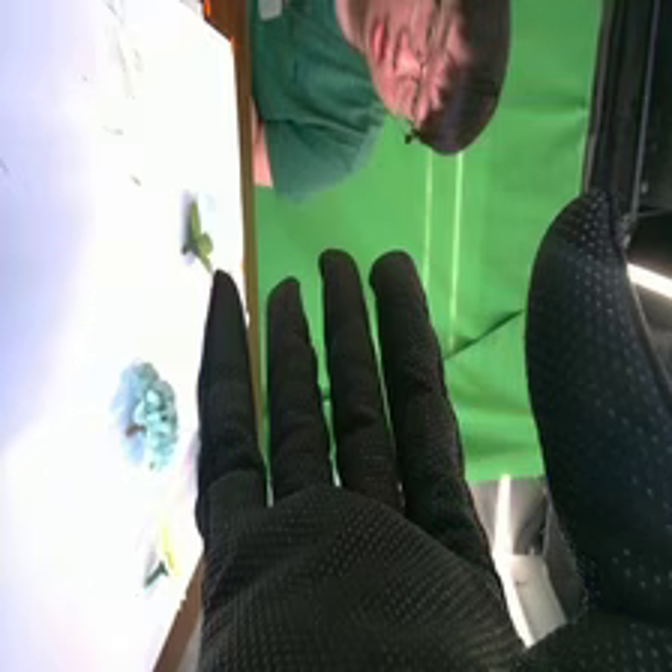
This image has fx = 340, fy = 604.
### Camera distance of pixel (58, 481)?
18.0 centimeters

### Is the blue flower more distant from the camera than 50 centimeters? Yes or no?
No

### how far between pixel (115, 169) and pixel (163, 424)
10.0 centimeters

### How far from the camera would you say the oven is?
I can't see the oven here.

